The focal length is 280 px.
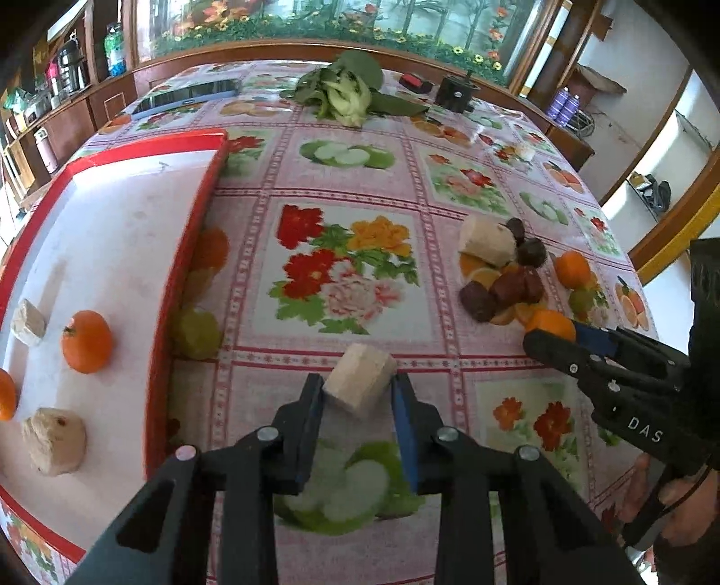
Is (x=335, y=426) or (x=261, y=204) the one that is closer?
(x=335, y=426)

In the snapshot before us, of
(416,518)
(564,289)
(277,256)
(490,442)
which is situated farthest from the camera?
(564,289)

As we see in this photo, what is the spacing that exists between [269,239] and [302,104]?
235 millimetres

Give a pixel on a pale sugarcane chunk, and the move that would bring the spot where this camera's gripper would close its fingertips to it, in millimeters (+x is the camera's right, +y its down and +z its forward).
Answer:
(360, 383), offset (2, -6, -23)

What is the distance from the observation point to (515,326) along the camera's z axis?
0.553ft

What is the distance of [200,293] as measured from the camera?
138mm

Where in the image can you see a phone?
(189,97)

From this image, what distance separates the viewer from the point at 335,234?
0.568 feet

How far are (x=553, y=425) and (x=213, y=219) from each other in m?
0.27

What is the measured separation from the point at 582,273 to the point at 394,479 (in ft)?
0.74

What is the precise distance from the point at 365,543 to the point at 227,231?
0.19 metres

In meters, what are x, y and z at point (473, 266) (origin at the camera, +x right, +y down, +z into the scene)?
(0.084, -0.031, 0.185)

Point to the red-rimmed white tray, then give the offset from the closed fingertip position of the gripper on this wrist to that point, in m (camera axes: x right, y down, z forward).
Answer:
[180,252], offset (-0.086, -0.063, -0.016)

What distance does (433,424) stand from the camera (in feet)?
0.28

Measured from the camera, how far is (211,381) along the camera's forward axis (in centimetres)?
11.8

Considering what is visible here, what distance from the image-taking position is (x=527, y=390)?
147 millimetres

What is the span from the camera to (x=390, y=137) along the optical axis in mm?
254

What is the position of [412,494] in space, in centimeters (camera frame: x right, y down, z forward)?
(2.7, 8.9, 11.0)

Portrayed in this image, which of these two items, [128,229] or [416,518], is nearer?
[416,518]

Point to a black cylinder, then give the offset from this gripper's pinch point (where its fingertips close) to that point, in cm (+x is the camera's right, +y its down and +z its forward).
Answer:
[457, 92], offset (16.9, -39.7, 20.2)

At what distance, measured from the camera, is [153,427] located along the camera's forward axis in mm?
80
